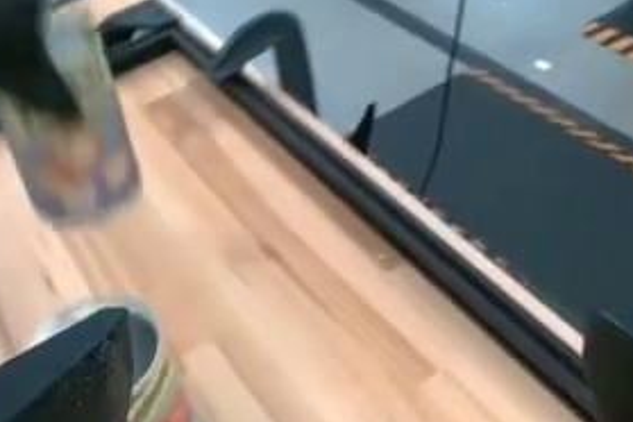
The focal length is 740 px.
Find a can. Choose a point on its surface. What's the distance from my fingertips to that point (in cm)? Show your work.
Where the fingertips would meet: at (371, 335), depth ≈ 10.9 cm
Can: at (76, 162), depth ≈ 39.1 cm
Ahead = object depth - fingertip depth = 39.1 - 10.9 = 28.2 cm
Right of the fingertips ≈ -12.9 cm
Down from the fingertips ≈ -4.3 cm
Straight-line distance = sqrt(ahead^2 + right^2 + down^2) = sqrt(28.2^2 + (-12.9)^2 + (-4.3)^2) = 31.3 cm
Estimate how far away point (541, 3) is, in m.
2.25
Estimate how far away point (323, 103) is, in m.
2.08
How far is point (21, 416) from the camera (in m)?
0.07
